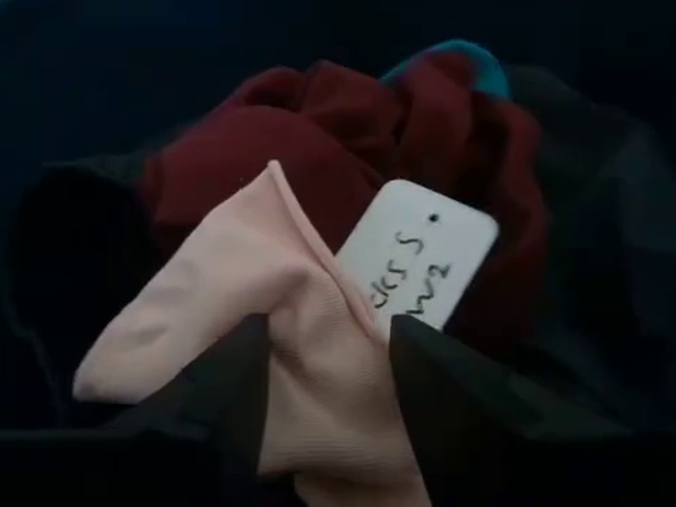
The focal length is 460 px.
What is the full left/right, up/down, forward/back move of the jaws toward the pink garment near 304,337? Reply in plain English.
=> Relative to the gripper's fingertips, the pink garment near 304,337 is positioned 0.7cm left, 0.1cm up and 0.0cm back.
